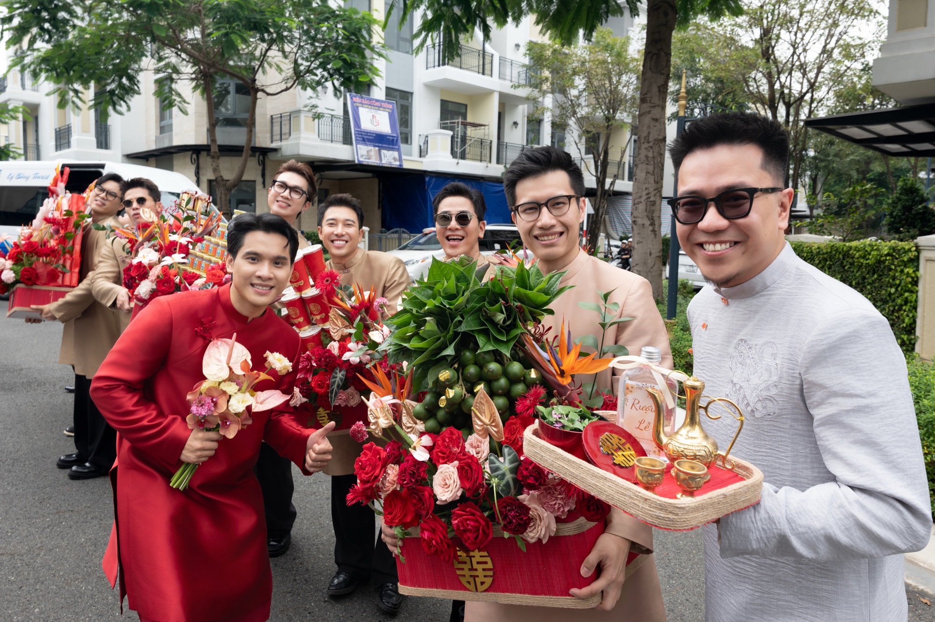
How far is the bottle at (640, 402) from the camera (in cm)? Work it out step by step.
Edge pixels: (655, 346), (648, 455)
True span ≈ 15.6 cm
Span in the image = √((655 - 648)² + (455 - 346)²) = 109 px
Focal length ≈ 620 px
Distance = focal length × true span / span in the image = 620 × 15.6 / 109 = 88.7 cm
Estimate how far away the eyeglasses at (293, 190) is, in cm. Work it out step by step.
Edge pixels: (272, 180), (305, 194)
True span ≈ 14.1 cm
Span in the image = √((305 - 272)² + (194 - 180)²) = 36 px
Distance = focal length × true span / span in the image = 620 × 14.1 / 36 = 242.8 cm
